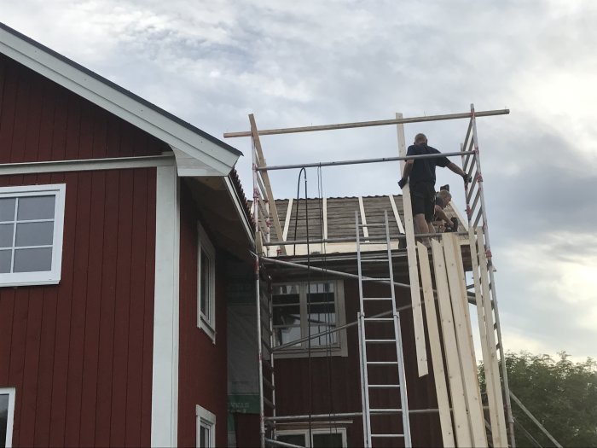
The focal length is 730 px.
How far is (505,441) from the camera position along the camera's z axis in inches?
362

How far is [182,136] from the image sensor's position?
8602 mm

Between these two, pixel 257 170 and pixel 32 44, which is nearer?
pixel 32 44

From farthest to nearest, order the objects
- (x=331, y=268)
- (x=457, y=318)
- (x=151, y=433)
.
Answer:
1. (x=331, y=268)
2. (x=457, y=318)
3. (x=151, y=433)

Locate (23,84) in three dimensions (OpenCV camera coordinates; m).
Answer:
(-3.52, -1.78, 9.39)

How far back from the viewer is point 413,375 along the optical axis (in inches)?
464

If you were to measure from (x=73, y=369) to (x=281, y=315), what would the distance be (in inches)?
191

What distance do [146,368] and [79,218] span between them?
201 centimetres

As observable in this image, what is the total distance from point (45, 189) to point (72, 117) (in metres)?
0.98

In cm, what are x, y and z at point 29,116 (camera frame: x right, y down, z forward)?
(-339, -135, 925)

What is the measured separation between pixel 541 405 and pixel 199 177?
52.3 feet

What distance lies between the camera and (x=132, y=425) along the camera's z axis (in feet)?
26.2

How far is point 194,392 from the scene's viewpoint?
926 centimetres

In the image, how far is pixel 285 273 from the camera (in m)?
12.0

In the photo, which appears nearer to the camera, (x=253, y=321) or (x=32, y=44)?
(x=32, y=44)

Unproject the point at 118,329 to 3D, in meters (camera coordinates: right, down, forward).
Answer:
(-2.03, 1.20, 8.31)

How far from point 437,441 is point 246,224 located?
4513 millimetres

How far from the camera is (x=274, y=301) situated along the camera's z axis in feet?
41.3

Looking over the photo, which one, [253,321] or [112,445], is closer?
[112,445]

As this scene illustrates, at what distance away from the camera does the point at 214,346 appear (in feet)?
35.7

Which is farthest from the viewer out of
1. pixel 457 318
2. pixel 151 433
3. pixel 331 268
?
pixel 331 268

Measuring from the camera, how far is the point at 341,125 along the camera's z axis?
11.6m

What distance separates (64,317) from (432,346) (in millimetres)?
4691
